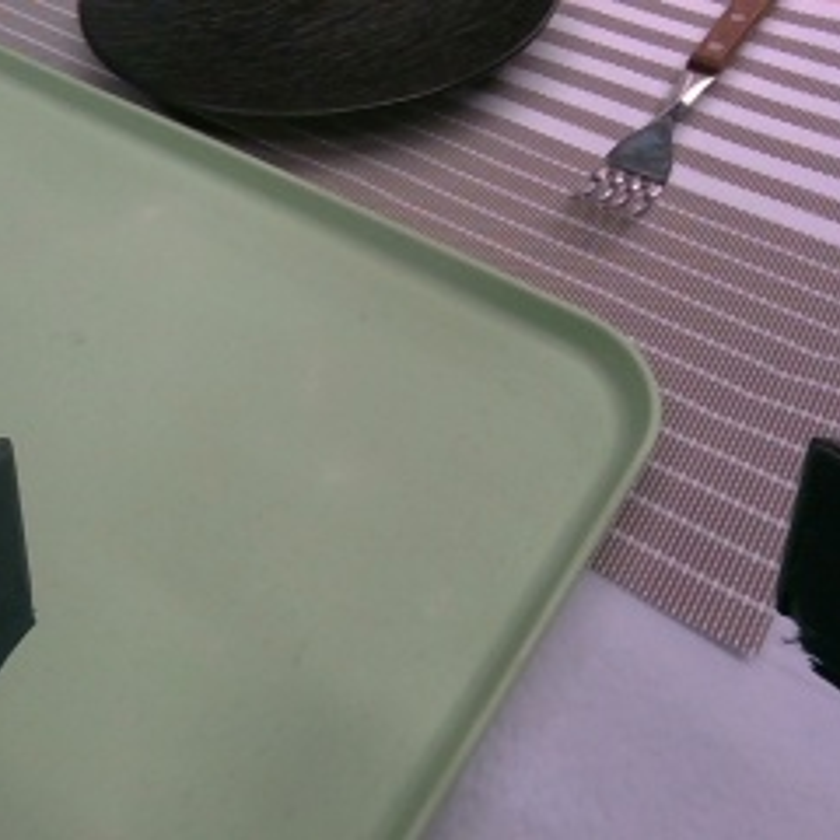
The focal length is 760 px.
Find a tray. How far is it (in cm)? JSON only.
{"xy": [26, 351], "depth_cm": 24.5}
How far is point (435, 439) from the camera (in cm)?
21.7
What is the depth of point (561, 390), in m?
0.223
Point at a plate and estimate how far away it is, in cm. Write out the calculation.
Pixel: (306, 47)
Endpoints: (99, 57), (512, 57)
Span in the image = 512 - 99 = 413 px
Real span: about 16.2 cm
Distance = focal length * real span / span in the image = 760 * 16.2 / 413 = 29.8 cm
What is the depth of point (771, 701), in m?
0.177
